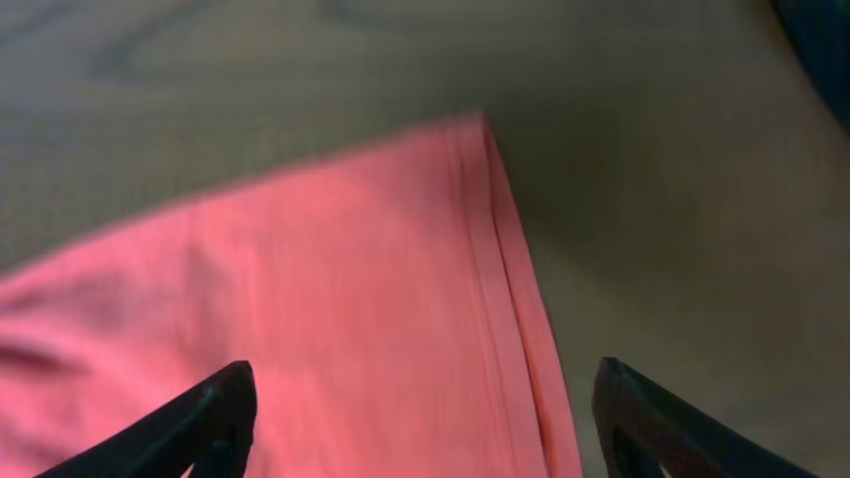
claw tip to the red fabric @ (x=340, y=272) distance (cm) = 12.6
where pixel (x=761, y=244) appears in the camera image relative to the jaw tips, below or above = above
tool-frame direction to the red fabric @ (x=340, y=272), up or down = down
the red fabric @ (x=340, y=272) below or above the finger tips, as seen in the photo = above
